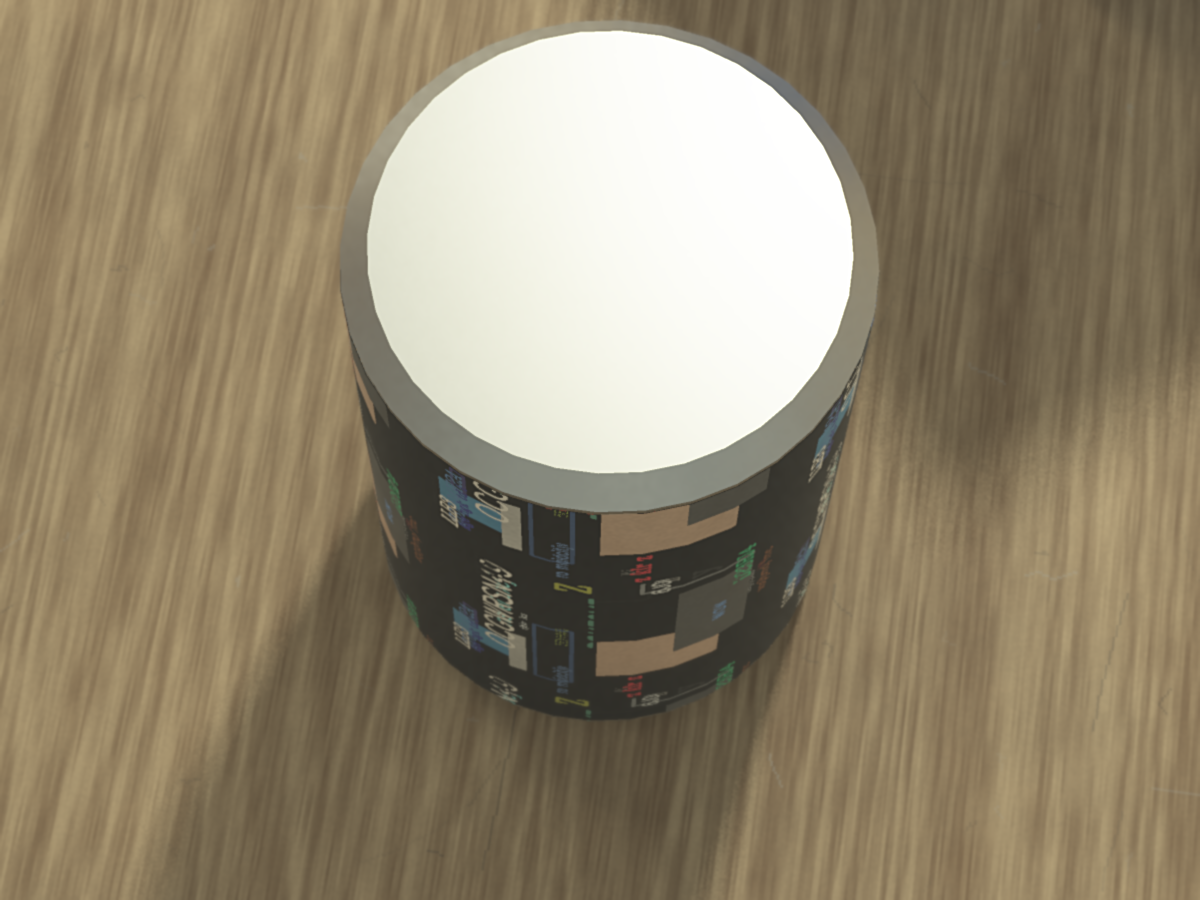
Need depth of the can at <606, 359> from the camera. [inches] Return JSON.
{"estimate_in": 15.9}

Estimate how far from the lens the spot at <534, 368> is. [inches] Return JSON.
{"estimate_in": 15.9}

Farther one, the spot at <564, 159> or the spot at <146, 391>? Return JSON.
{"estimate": "spot at <146, 391>"}

